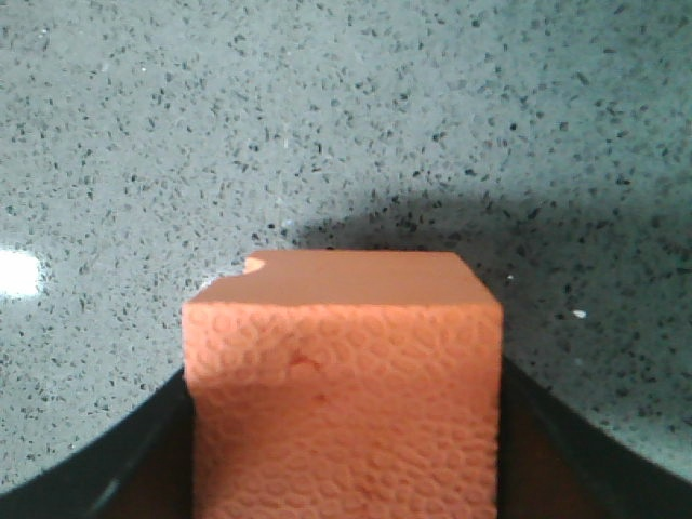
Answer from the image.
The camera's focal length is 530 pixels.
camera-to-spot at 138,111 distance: 0.186 meters
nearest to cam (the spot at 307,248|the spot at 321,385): The spot at 321,385
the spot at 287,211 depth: 0.175 meters
